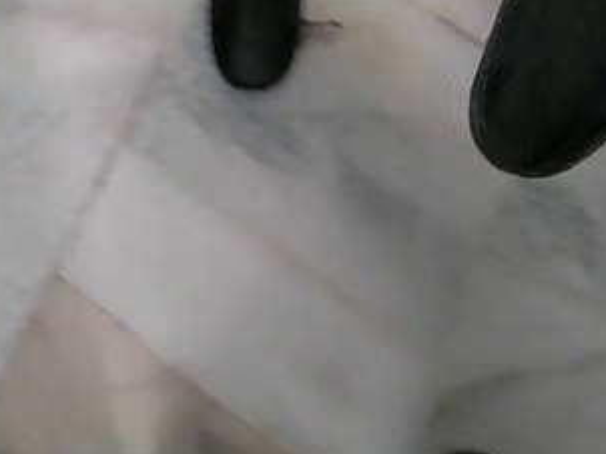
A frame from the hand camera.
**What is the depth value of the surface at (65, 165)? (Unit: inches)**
I'd say 23.6 in.

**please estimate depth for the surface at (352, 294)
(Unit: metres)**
Estimated at 0.627 m.

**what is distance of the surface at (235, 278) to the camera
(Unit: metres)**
Somewhere near 0.617 m.

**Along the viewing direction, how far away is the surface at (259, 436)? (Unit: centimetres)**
Roughly 62.3 cm.

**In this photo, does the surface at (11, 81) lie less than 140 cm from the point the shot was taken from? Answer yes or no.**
Yes

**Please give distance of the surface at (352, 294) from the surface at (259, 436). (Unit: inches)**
5.2 in or so.

